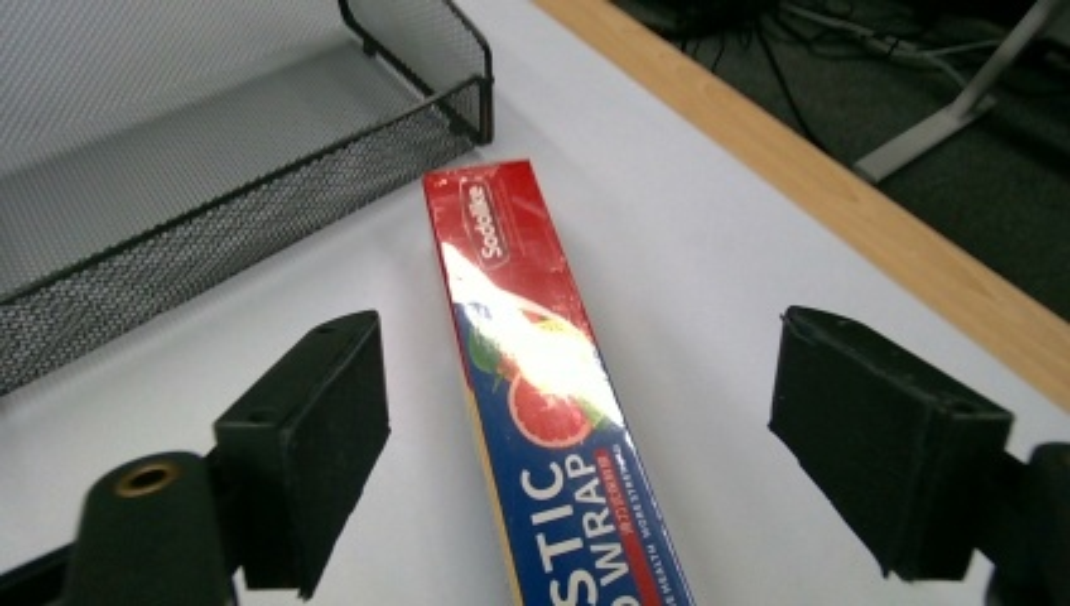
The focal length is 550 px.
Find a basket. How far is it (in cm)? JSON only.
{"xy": [190, 152], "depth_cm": 33.3}
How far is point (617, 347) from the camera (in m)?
0.274
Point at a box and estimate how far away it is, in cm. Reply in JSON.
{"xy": [543, 380], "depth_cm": 20.4}
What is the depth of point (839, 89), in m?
1.491
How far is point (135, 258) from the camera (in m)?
0.231
